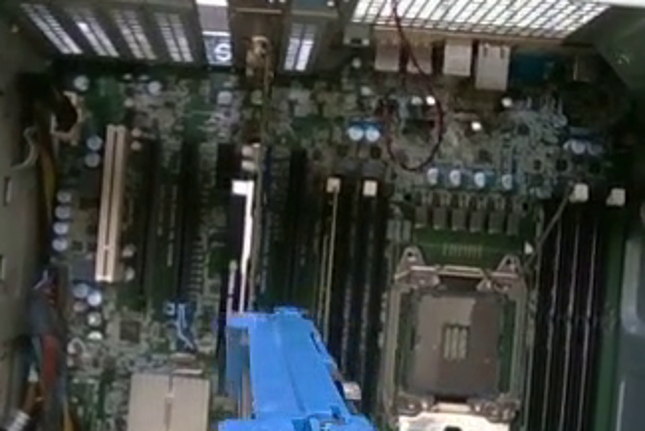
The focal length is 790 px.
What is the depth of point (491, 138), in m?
0.442
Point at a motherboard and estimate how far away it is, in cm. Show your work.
Pixel: (435, 215)
Endpoints: (69, 294), (616, 317)
Apparent size = sqrt((616 - 69)^2 + (317 - 294)^2) = 547 px
Real size: about 30.8 cm
Distance = focal length * real size / apparent size = 790 * 30.8 / 547 = 44.5 cm
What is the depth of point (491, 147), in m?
0.442
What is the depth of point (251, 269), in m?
0.371
